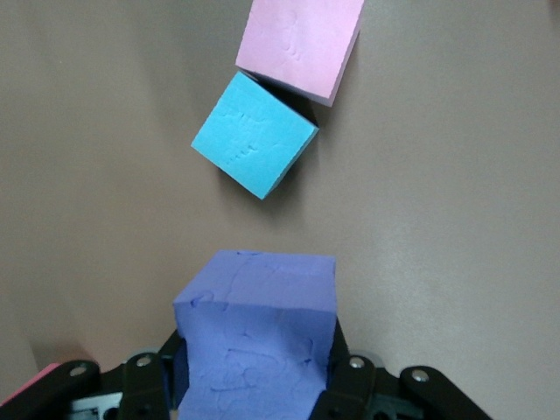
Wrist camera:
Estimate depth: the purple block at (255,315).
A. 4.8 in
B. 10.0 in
A.

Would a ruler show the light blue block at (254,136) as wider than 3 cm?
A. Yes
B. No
A.

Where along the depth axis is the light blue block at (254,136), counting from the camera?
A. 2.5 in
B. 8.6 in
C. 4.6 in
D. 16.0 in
B.

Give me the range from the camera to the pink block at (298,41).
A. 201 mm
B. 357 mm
A.

